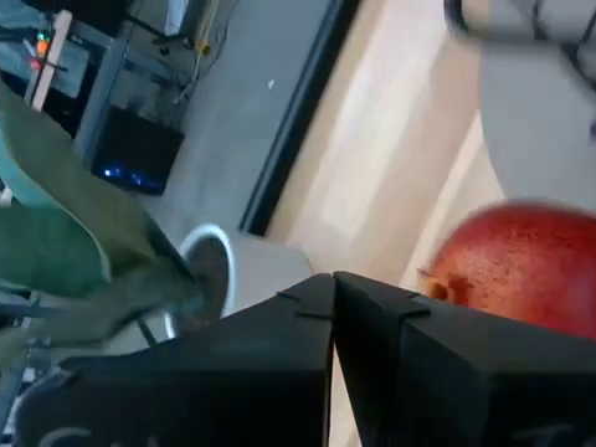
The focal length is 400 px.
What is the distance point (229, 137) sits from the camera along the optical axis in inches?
82.38

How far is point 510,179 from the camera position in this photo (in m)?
0.227

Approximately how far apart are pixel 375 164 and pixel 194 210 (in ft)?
6.312

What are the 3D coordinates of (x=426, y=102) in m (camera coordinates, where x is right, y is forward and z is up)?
(0.092, 0.291, 0.087)

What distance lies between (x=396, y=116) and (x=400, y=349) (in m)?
0.273

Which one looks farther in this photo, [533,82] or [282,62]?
[282,62]

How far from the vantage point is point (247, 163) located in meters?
1.838

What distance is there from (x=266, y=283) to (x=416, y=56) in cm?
20.8

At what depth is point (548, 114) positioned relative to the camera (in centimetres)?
22.1

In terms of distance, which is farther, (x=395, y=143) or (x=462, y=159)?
(x=395, y=143)

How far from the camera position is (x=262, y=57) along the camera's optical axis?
211.1cm

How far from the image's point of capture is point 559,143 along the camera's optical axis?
0.213m

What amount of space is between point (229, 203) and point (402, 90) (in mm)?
1595

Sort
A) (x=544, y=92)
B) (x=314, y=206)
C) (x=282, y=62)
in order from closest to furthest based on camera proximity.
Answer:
(x=544, y=92) < (x=314, y=206) < (x=282, y=62)

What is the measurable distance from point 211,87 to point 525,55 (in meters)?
2.507

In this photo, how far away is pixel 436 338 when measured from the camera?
0.174ft

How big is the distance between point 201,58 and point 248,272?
115.38 inches

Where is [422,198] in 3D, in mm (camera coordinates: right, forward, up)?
(83, 269, 17)

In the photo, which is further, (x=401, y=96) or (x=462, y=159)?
(x=401, y=96)

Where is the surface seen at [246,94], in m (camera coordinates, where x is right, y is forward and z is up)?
(-0.270, 2.098, 0.669)

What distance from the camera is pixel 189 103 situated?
2793 millimetres

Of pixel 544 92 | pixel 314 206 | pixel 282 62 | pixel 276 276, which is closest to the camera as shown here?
pixel 544 92

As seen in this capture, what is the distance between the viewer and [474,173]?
24.5 centimetres
